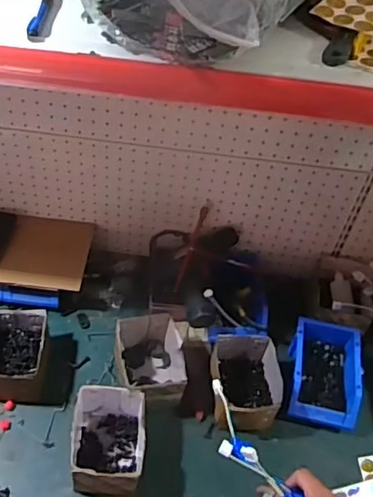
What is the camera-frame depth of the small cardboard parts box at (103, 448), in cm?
88.9
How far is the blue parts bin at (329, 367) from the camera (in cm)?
99.8
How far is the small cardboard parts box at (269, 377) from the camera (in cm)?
98.3
